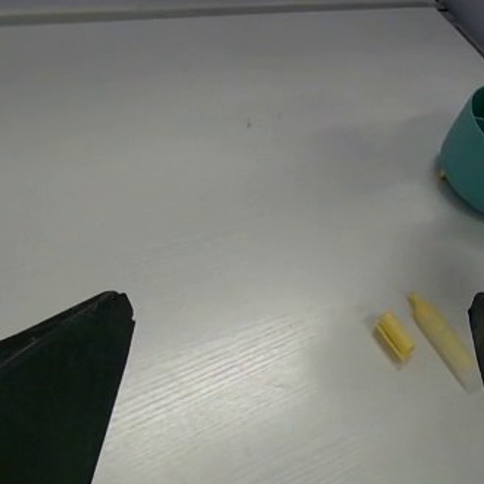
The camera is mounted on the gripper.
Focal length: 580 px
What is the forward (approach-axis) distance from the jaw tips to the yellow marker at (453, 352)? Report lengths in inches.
6.6 in along the approach axis.
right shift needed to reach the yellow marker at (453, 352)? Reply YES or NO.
YES
